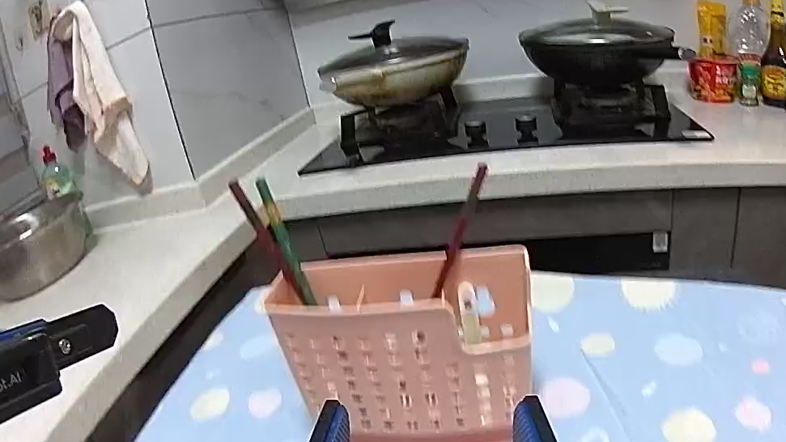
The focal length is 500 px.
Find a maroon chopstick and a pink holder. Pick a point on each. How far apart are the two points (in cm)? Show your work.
Maroon chopstick: pixel (460, 223), depth ≈ 34.9 cm
Pink holder: pixel (380, 347), depth ≈ 33.5 cm
Offset across the image ≈ 10.1 cm
Depth offset = 34.9 - 33.5 = 1.4 cm
Distance = √(offset across the image² + depth offset²) = √(10.1² + 1.4²) = 10.2 cm
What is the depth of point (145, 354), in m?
0.528
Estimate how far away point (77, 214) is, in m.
0.755
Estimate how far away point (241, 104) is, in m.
0.988
